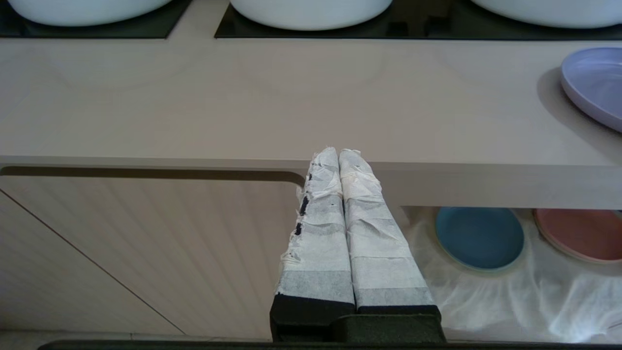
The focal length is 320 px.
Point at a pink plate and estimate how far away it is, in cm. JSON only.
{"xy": [580, 233], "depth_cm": 70.9}
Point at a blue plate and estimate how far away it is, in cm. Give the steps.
Position in the image: (478, 237)
Endpoints: (436, 237), (524, 240)
Apparent size = sqrt((524 - 436)^2 + (240 - 237)^2) = 88 px
True size ≈ 18.4 cm
Depth = focal length * true size / apparent size = 320 * 18.4 / 88 = 66.9 cm
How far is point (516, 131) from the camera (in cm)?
36.1
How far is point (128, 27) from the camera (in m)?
0.533
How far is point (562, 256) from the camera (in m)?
0.677
